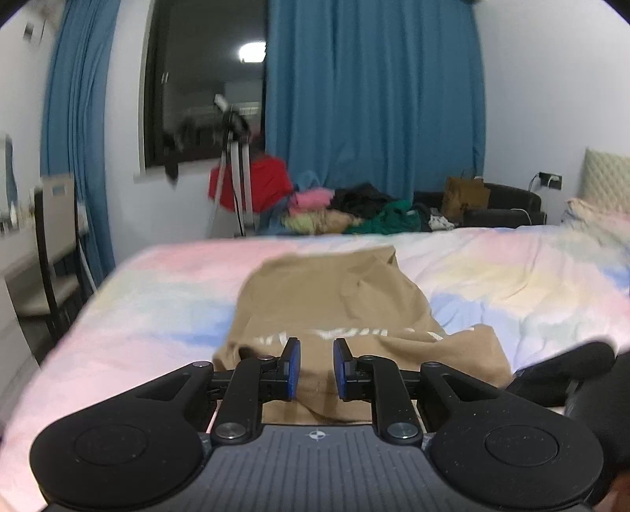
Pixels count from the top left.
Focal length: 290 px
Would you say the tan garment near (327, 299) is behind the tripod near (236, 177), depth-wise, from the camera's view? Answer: Nope
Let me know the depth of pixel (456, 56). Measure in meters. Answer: About 1.57 m.
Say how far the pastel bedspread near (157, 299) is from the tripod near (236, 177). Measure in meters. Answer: Roughly 0.78 m.
